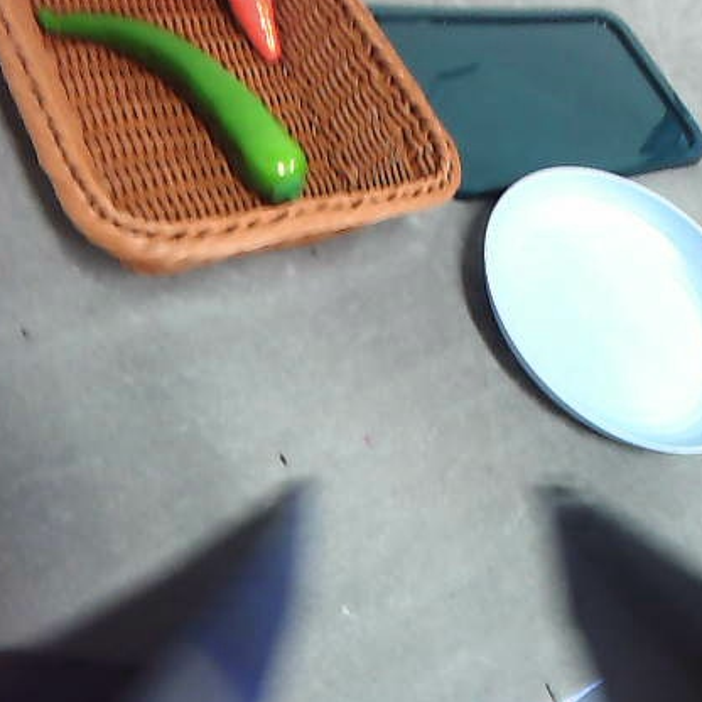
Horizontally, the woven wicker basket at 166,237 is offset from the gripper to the left.
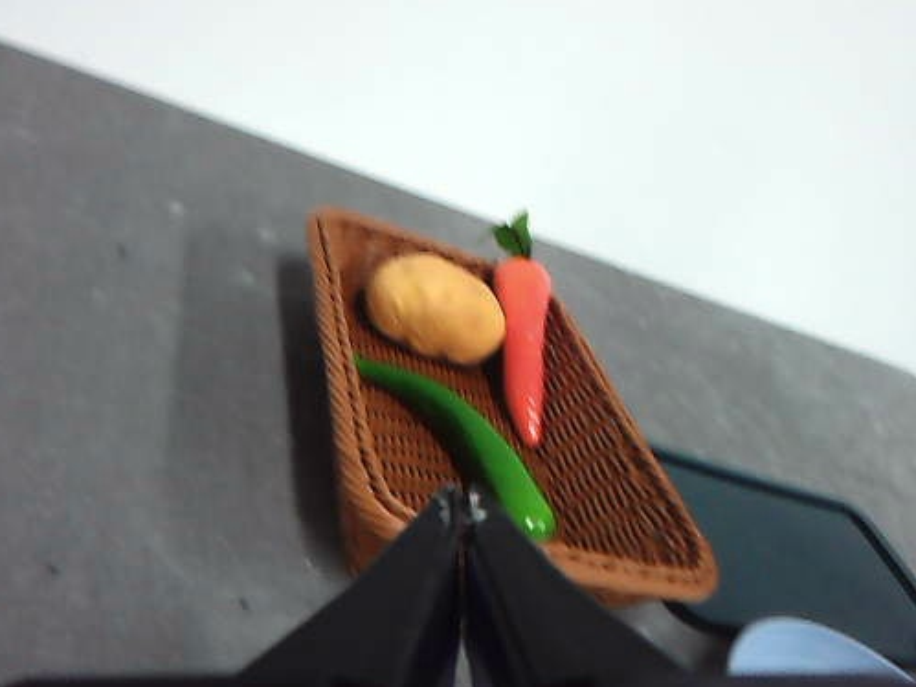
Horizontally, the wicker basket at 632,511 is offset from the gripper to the right.
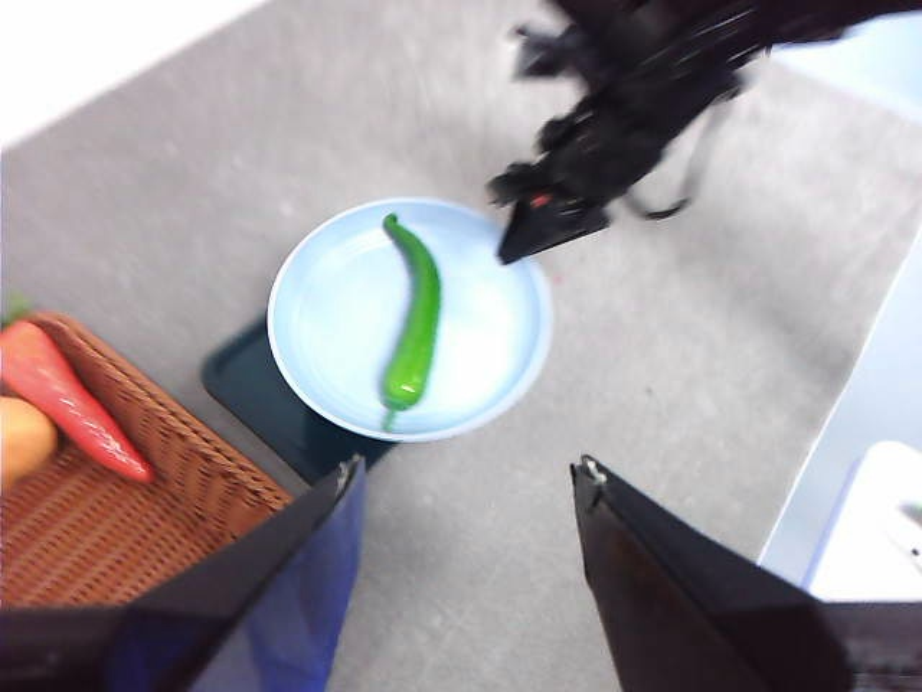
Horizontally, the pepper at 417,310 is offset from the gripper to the left.
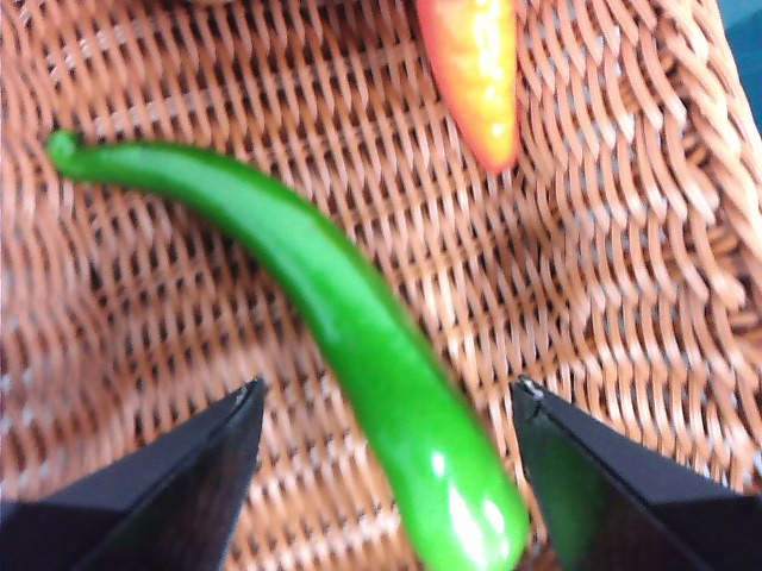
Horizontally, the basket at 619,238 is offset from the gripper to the right.
